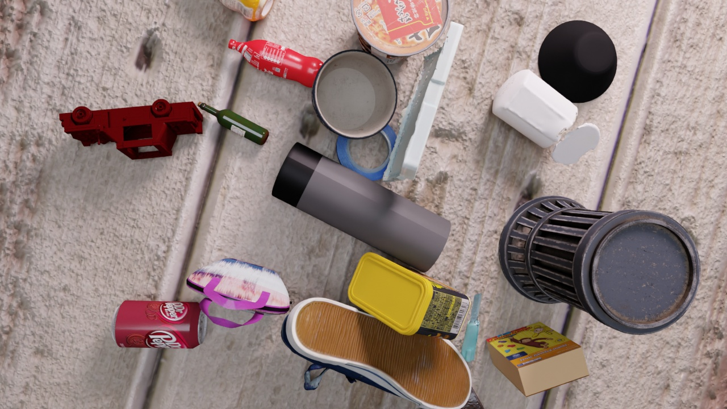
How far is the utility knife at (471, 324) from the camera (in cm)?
72.5
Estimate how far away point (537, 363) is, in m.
0.711
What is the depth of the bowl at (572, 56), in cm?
76.0
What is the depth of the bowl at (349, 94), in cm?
70.7
